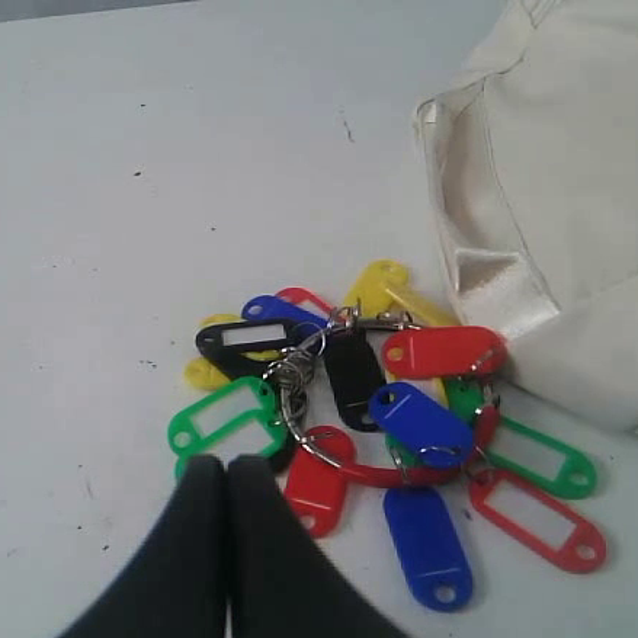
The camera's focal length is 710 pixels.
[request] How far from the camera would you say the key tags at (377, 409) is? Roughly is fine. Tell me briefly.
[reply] The distance from the camera to the key tags at (377, 409) is 28 centimeters.
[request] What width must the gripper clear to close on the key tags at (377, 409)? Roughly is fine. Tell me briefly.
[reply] The span of the key tags at (377, 409) from edge to edge is 2 centimeters.
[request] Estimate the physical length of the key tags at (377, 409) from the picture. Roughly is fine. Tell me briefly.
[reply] From one end to the other, the key tags at (377, 409) is roughly 4 centimeters.
